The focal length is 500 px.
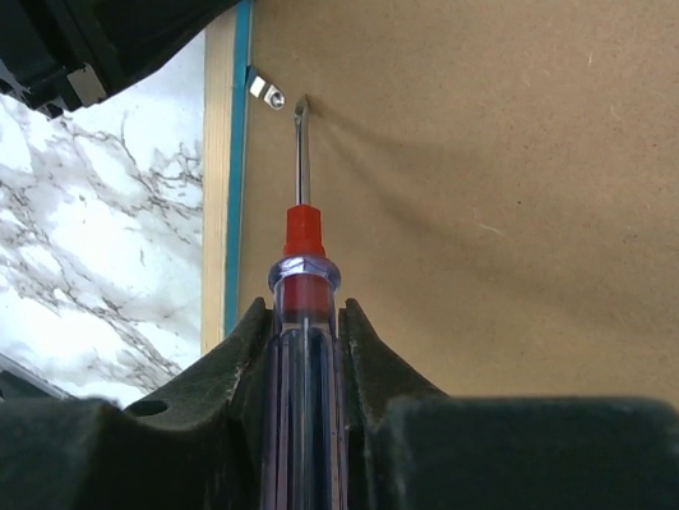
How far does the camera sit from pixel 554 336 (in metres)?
0.18

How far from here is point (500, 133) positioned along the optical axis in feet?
0.55

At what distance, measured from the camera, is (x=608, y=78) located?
147 millimetres

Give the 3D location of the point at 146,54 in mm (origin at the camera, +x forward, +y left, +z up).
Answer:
(148, 58, 60)

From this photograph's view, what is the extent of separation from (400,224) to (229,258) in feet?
0.28

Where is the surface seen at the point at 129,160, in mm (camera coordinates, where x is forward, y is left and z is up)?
(267, 113, 51)

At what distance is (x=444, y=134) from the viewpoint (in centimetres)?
17.5

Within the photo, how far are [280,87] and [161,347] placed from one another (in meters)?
0.18

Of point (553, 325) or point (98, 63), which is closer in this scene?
point (98, 63)

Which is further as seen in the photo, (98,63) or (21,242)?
(21,242)

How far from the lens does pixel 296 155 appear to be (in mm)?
207

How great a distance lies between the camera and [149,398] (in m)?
0.08

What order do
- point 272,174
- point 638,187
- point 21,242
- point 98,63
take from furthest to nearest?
point 21,242 > point 272,174 > point 638,187 > point 98,63

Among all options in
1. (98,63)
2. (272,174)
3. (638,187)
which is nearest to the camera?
(98,63)

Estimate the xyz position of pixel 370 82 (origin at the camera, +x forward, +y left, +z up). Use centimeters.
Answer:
(18.2, -1.1, 6.3)

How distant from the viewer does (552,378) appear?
187 mm

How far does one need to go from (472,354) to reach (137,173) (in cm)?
19.4

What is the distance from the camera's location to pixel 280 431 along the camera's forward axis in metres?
0.10

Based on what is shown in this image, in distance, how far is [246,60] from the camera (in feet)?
0.66

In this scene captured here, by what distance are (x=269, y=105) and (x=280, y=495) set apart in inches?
6.08

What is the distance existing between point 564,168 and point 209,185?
0.473 ft

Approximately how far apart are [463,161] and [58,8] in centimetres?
12.9

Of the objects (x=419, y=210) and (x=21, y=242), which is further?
(x=21, y=242)
